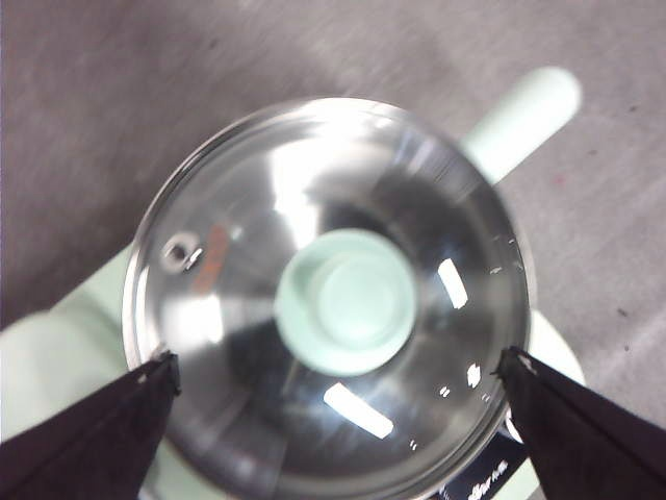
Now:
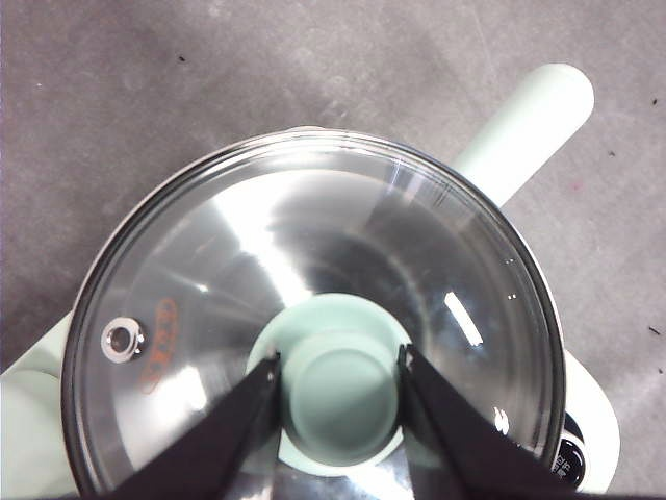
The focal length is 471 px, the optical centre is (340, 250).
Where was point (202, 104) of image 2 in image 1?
[230, 86]
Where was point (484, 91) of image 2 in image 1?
[483, 90]
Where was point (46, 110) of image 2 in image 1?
[88, 83]
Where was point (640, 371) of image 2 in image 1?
[608, 347]
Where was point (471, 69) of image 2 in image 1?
[473, 69]
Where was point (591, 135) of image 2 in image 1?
[576, 135]
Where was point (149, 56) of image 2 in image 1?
[184, 40]
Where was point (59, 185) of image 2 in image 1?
[97, 152]
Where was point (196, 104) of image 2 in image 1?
[224, 86]
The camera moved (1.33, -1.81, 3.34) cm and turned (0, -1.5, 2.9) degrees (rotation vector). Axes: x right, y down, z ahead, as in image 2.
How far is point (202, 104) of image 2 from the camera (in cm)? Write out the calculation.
Match in image 1: (230, 86)
Lens distortion: small
Without the rotation = (230, 86) rotated by (0, 1.5, -2.9) degrees = (235, 92)
Shift in x = 235 - 202 = 33 px
Pixels from centre = 235 - 340 = -105 px
Depth = (focal length × move right - pixels from centre × move ahead) / shift = (471 × 1.33 - (-105) × 3.34) / 33 = (626.43 - (-350.7)) / 33 = 977.13 / 33 = 29.6 cm
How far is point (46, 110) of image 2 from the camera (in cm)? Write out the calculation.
Match in image 1: (88, 83)
Lens distortion: small
Without the rotation = (88, 83) rotated by (0, 1.5, -2.9) degrees = (96, 98)
Shift in x = 96 - 46 = 50 px
Pixels from centre = 96 - 340 = -244 px
Depth = (focal length × move right - pixels from centre × move ahead) / shift = (471 × 1.33 - (-244) × 3.34) / 50 = (626.43 - (-814.96)) / 50 = 1441.39 / 50 = 28.8 cm
